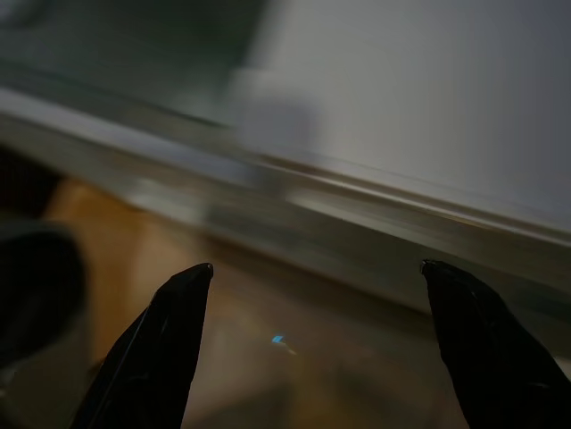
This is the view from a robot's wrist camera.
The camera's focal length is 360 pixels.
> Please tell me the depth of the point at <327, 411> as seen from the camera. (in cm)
approx. 83.9 centimeters
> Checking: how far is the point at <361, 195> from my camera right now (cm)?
approx. 18.5 centimeters
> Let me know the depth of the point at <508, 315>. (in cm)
approx. 8.0 centimeters
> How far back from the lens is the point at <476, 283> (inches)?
approx. 3.5 inches
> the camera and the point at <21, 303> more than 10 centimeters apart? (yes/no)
yes
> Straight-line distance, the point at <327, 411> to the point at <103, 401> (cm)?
approx. 89.8 centimeters
